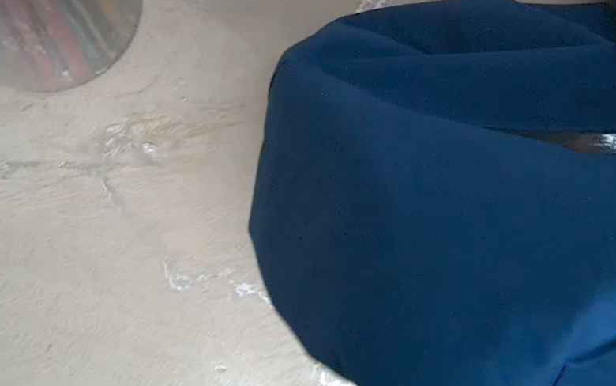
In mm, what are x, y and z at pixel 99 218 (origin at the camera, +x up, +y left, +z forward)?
(-8, 99, 300)

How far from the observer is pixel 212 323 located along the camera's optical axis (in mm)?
309

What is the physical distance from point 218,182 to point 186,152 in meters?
0.022

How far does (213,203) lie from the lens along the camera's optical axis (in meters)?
0.304

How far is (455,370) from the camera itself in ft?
0.271

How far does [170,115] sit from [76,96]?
45 mm

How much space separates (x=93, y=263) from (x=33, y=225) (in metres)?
0.032

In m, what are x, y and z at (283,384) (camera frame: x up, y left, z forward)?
(-0.090, 0.009, 0.316)

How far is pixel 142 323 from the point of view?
0.306 m

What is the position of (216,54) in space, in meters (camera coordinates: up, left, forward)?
(0.071, 0.048, 0.296)

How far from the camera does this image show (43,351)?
30.4cm

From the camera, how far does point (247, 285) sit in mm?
309

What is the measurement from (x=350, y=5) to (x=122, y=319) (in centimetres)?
19.0

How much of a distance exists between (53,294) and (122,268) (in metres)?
0.031

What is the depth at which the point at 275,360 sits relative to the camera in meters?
0.314

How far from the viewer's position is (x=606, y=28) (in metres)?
0.303

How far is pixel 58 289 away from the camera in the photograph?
30.2 centimetres

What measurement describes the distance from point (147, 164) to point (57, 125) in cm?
4.5
